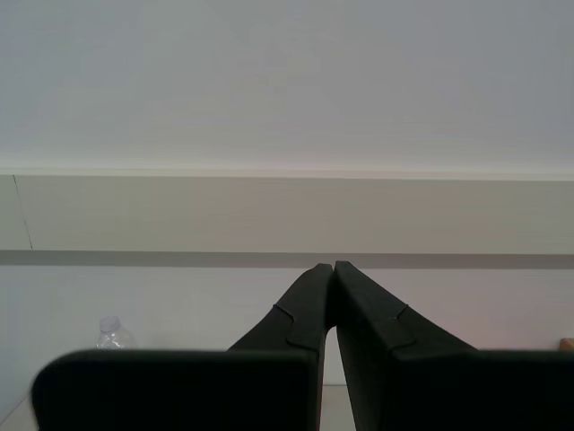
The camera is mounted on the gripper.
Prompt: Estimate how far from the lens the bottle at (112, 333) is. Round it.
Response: 52 centimeters

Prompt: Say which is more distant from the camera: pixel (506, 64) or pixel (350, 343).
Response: pixel (506, 64)

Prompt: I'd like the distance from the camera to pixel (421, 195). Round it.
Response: 43 centimeters

